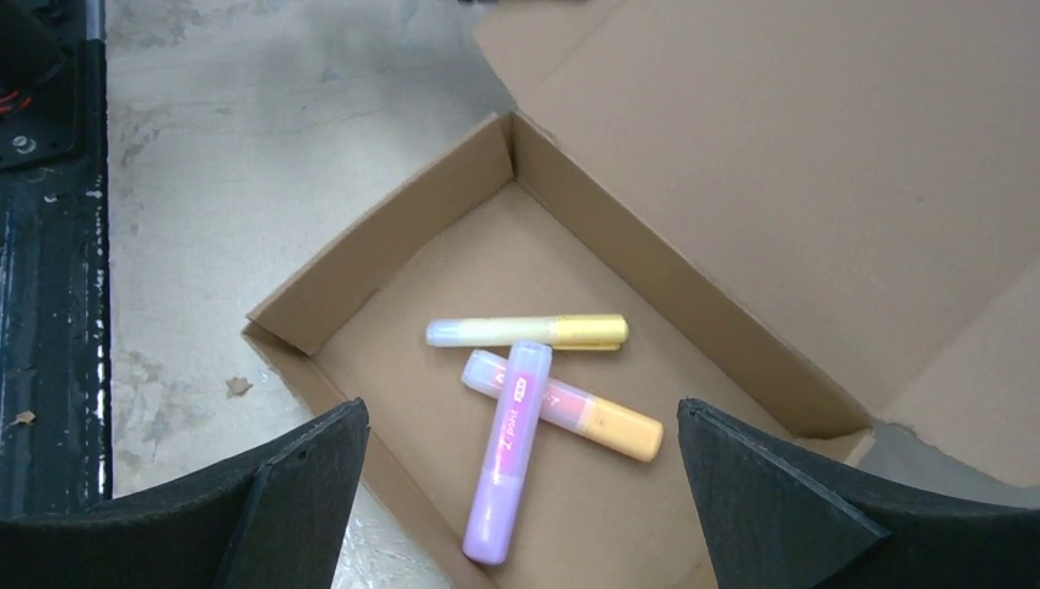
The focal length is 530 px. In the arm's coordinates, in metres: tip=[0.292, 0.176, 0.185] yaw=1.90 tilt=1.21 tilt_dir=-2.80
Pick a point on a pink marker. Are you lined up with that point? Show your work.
Pink marker: at (499, 487)
Where the gripper would land if lowered vertically: (532, 457)
Offset right in the picture ≈ -0.017 m
Offset up in the picture ≈ -0.015 m
Picture right, in the arm's axes = (cos(yaw), sin(yaw)) = (cos(1.90), sin(1.90)) = (-0.323, 0.946)
Picture up, in the arm's axes = (-sin(yaw), cos(yaw)) = (-0.946, -0.323)
Move = offset right * picture right + offset up * picture up = -0.017 * (-0.323, 0.946) + (-0.015) * (-0.946, -0.323) = (0.020, -0.011) m
Target = tip + move = (0.292, 0.176) + (0.020, -0.011) = (0.312, 0.165) m
Length of the move = sqrt(0.020^2 + (-0.011)^2) = 0.023 m
Lined up (within 0.02 m)? 0.023 >= 0.02, so no
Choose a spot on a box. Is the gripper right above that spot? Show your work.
Box: at (724, 187)
Where the gripper would land if lowered vertically: (532, 457)
Offset right in the picture ≈ 0.105 m
Offset up in the picture ≈ 0.134 m
Picture right, in the arm's axes = (cos(yaw), sin(yaw)) = (cos(1.90), sin(1.90)) = (-0.323, 0.946)
Picture up, in the arm's axes = (-sin(yaw), cos(yaw)) = (-0.946, -0.323)
Move = offset right * picture right + offset up * picture up = 0.105 * (-0.323, 0.946) + 0.134 * (-0.946, -0.323) = (-0.161, 0.056) m
Target = tip + move = (0.292, 0.176) + (-0.161, 0.056) = (0.131, 0.232) m
Length of the move = sqrt((-0.161)^2 + 0.056^2) = 0.170 m
Lined up (within 0.02 m)? 0.170 >= 0.02, so no
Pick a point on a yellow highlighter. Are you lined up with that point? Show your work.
Yellow highlighter: at (568, 331)
Where the gripper would land if lowered vertically: (532, 457)
Offset right in the picture ≈ 0.022 m
Offset up in the picture ≈ 0.070 m
Picture right, in the arm's axes = (cos(yaw), sin(yaw)) = (cos(1.90), sin(1.90)) = (-0.323, 0.946)
Picture up, in the arm's axes = (-sin(yaw), cos(yaw)) = (-0.946, -0.323)
Move = offset right * picture right + offset up * picture up = 0.022 * (-0.323, 0.946) + 0.070 * (-0.946, -0.323) = (-0.073, -0.002) m
Target = tip + move = (0.292, 0.176) + (-0.073, -0.002) = (0.219, 0.174) m
Length of the move = sqrt((-0.073)^2 + (-0.002)^2) = 0.073 m
Lined up (within 0.02 m)? 0.073 >= 0.02, so no
